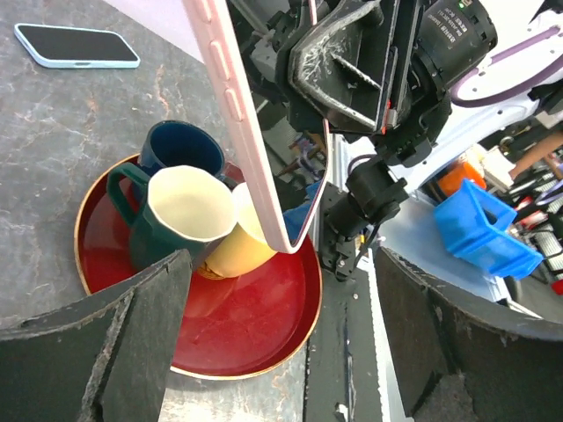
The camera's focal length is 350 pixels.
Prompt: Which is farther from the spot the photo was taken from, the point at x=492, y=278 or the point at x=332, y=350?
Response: The point at x=492, y=278

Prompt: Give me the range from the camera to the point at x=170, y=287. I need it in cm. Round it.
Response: 12 centimeters

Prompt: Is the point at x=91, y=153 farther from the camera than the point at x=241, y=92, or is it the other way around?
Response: The point at x=91, y=153

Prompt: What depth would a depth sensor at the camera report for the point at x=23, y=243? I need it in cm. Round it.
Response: 32 centimeters

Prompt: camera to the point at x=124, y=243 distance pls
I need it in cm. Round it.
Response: 37 centimeters

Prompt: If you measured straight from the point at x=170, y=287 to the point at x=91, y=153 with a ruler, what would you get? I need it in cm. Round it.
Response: 37 centimeters

